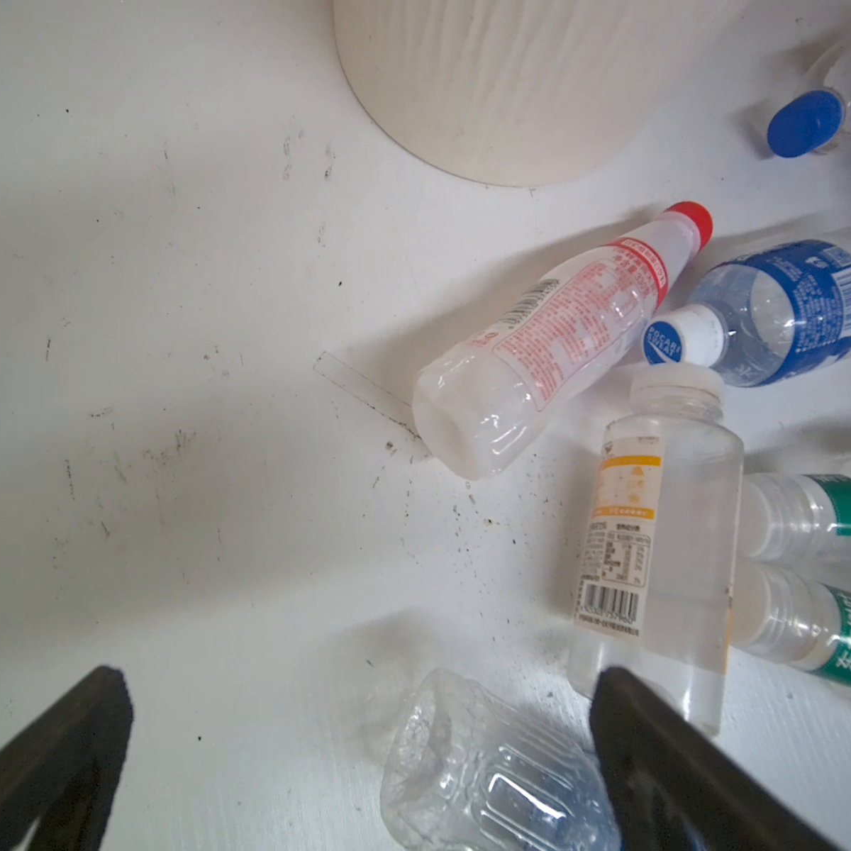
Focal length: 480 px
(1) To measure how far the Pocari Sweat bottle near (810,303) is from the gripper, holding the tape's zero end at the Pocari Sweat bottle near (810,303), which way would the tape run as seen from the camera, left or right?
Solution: left
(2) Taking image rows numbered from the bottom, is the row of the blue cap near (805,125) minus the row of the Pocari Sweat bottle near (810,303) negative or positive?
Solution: positive
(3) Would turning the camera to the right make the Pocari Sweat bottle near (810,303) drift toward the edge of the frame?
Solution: no
